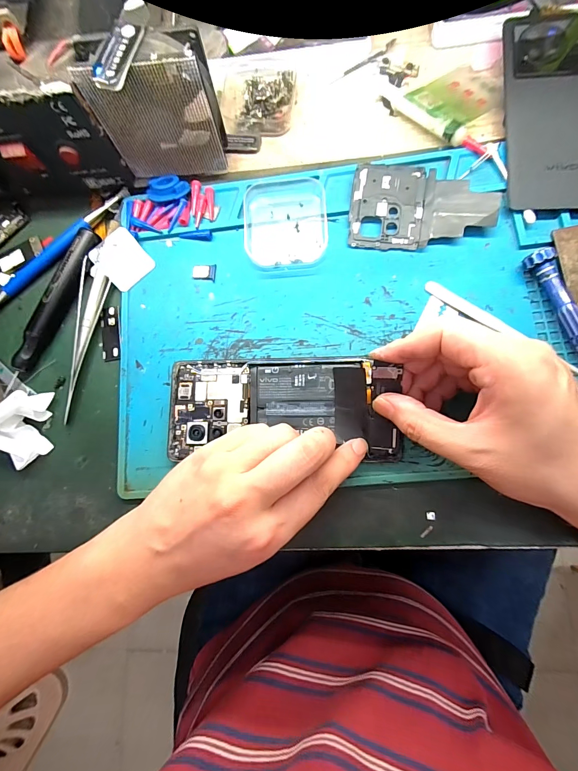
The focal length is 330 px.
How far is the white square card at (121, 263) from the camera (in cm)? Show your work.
Endpoints: (107, 235), (143, 278)
True size ≈ 4.5 cm
Apparent size = √((143 - 107)² + (278 - 235)²) = 56 px
Distance = focal length × true size / apparent size = 330 × 4.5 / 56 = 26.5 cm
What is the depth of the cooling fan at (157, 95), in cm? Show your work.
Endpoints: (75, 90), (214, 90)
True size ≈ 10.1 cm
Apparent size = 214 - 75 = 139 px
Distance = focal length × true size / apparent size = 330 × 10.1 / 139 = 24.0 cm
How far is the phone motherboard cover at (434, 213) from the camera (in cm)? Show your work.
Endpoints: (350, 206), (499, 211)
True size ≈ 11.3 cm
Apparent size = √((499 - 350)² + (211 - 206)²) = 149 px
Distance = focal length × true size / apparent size = 330 × 11.3 / 149 = 25.0 cm
